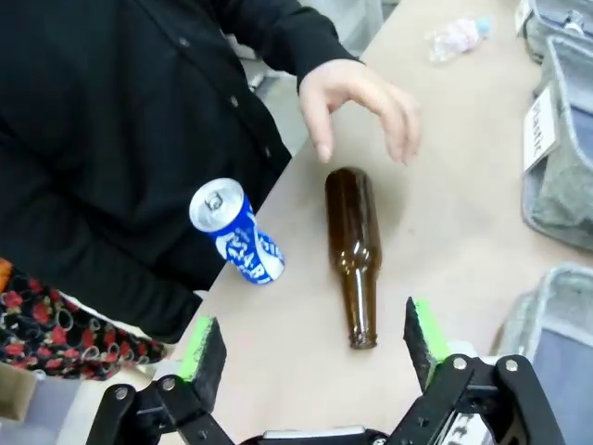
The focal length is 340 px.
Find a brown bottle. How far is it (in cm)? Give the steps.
Position in the image: (353, 227)
Opposite edges: (330, 260), (381, 256)
Size in pixels = √((381 − 330)² + (260 − 256)²) = 51 px
Real size ≈ 5.0 cm
Distance from the camera = focal length × real size ÷ size in pixels = 340 × 5.0 ÷ 51 = 33.3 cm
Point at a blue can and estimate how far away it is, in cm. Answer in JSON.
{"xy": [220, 210], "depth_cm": 27.4}
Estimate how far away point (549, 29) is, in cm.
37.7
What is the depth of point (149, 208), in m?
0.34
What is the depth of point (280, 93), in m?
2.00
